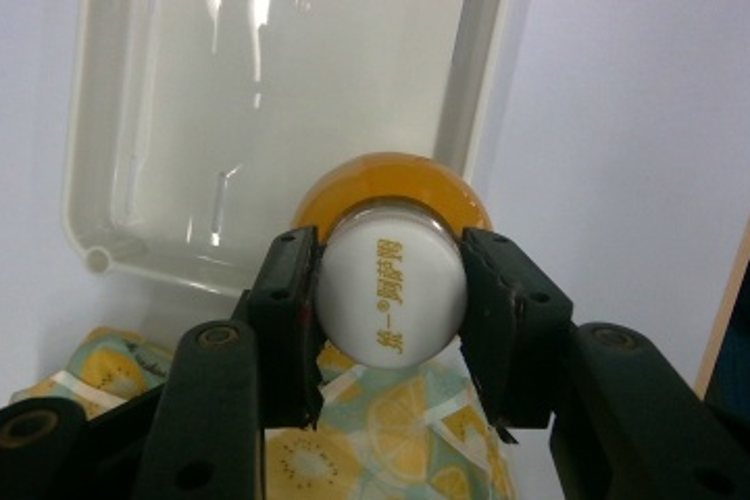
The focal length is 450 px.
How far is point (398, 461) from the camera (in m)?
0.205
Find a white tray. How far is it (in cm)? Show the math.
Location: (238, 92)
Opposite edges: (69, 147), (469, 147)
Span in pixels = 469 - 69 = 400 px
Actual span ≈ 21.2 cm
Distance from the camera = focal length × actual span / span in pixels = 450 × 21.2 / 400 = 23.9 cm
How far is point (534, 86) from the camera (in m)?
0.245
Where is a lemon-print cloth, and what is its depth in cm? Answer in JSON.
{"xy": [401, 442], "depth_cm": 20.7}
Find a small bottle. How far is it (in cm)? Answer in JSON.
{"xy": [388, 207], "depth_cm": 10.0}
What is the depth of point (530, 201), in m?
0.255
